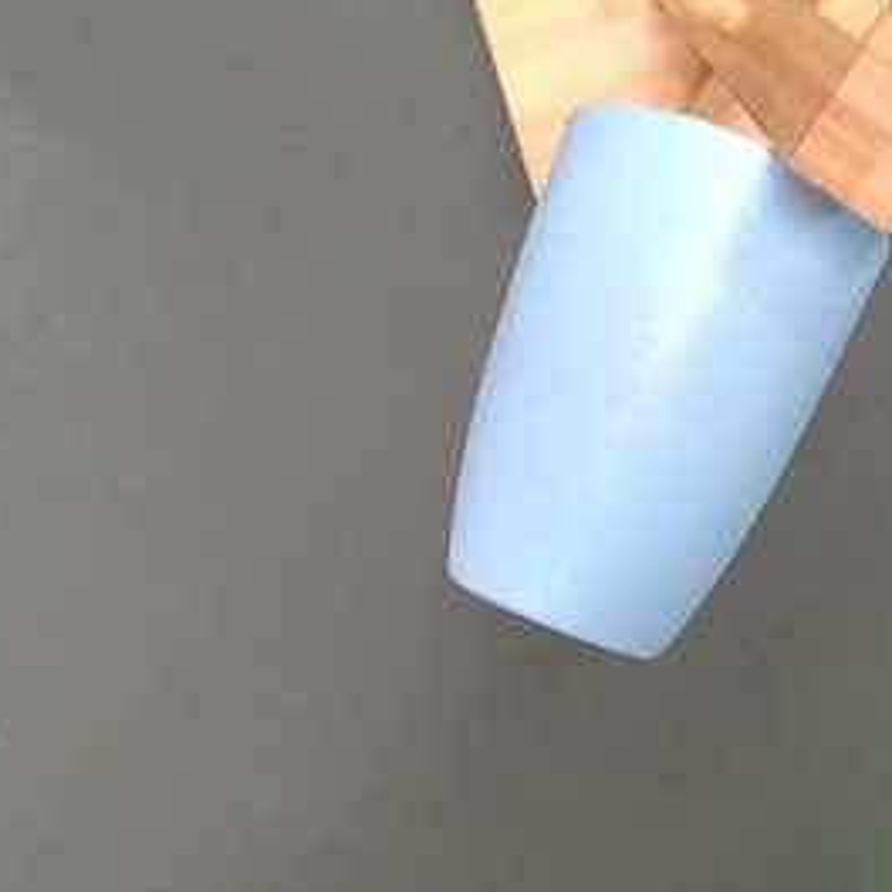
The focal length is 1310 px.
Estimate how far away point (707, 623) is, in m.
0.678
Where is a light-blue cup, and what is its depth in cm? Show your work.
Position in the image: (690, 288)
Edges: (552, 627), (747, 141)
Apparent size = sqrt((747 - 552)^2 + (627 - 141)^2) = 524 px
True size ≈ 10.7 cm
Distance from the camera = focal length * true size / apparent size = 1310 * 10.7 / 524 = 26.7 cm
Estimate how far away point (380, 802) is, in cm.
72.5
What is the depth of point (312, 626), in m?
0.666
